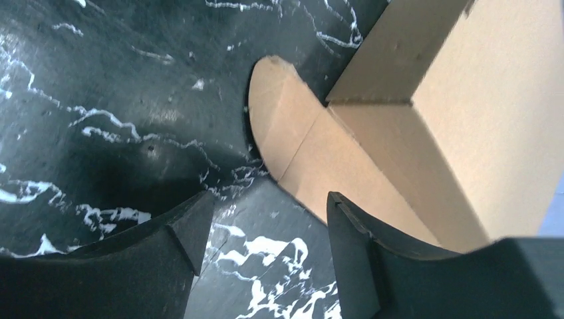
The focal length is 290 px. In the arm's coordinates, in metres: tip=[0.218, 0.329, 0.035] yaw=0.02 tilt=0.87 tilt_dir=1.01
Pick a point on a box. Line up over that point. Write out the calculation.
Box: pixel (433, 139)
Going straight down, the gripper lands at: (248, 187)
Offset right in the image ~ 0.076 m
Offset up in the image ~ 0.028 m
Image right, in the arm's axes = (cos(yaw), sin(yaw)) = (cos(0.02), sin(0.02)) = (1.000, 0.020)
Image up, in the arm's axes = (-sin(yaw), cos(yaw)) = (-0.020, 1.000)
Move = offset right * image right + offset up * image up = 0.076 * (1.000, 0.020) + 0.028 * (-0.020, 1.000) = (0.075, 0.030) m
Target = tip + move = (0.218, 0.329) + (0.075, 0.030) = (0.293, 0.359) m
Length of the move = sqrt(0.075**2 + 0.030**2) = 0.081 m
Lined up already (within 0.02 m)? 0.081 >= 0.02, so no
